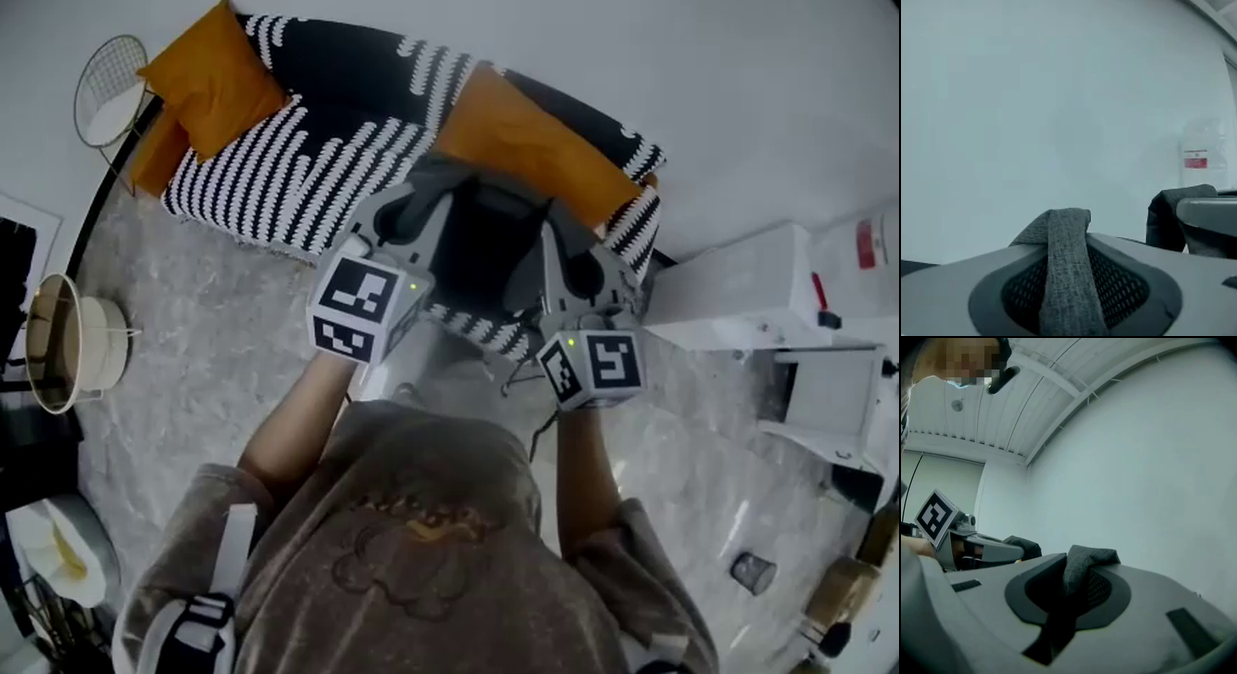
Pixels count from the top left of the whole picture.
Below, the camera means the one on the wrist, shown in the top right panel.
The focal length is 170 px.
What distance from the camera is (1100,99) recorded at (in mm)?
789

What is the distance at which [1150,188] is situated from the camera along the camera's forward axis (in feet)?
2.967

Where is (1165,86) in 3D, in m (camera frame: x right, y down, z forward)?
(0.633, -0.522, 0.924)

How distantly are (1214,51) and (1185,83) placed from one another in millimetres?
933

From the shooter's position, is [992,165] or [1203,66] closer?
[992,165]

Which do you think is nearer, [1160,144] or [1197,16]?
[1160,144]

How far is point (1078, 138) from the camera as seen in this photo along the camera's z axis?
0.767 metres

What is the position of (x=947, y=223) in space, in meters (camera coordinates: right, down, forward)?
(-0.497, 0.239, 0.615)

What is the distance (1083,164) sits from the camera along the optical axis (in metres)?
0.778

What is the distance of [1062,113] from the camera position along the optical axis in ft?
2.419

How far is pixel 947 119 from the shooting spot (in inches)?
23.27

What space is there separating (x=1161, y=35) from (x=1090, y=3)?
1.918 feet

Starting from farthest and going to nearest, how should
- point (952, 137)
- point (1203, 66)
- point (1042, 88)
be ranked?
point (1203, 66), point (1042, 88), point (952, 137)

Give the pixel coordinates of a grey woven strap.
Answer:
(1063,249)

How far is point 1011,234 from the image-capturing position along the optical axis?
696mm

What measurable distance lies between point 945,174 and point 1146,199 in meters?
0.981

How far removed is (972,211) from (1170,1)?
2.187m

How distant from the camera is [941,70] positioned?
1.839ft
